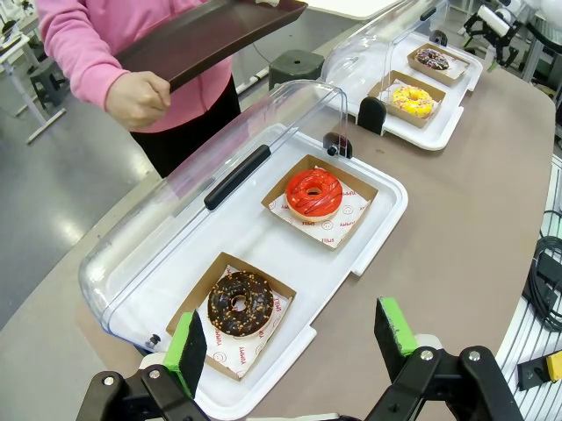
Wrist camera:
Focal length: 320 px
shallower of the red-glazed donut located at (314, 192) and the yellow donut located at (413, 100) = red-glazed donut
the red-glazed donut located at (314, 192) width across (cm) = 9.0
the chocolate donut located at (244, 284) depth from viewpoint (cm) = 42.4
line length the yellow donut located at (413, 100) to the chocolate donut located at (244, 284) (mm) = 510
